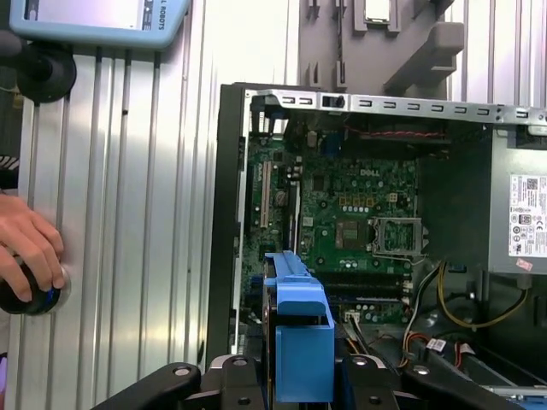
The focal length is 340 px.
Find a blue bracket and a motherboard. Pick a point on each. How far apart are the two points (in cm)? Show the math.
Blue bracket: at (304, 346), depth: about 12.2 cm
Motherboard: at (333, 208), depth: about 45.4 cm
Gap in the image plane: about 8.7 cm
Depth gap = 45.4 - 12.2 = 33.2 cm
Straight-line distance = sqrt(gap in the image plane^2 + depth gap^2) = sqrt(8.7^2 + 33.2^2) = 34.3 cm
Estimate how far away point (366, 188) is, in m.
0.46
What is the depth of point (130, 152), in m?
0.47
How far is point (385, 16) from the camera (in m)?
0.46
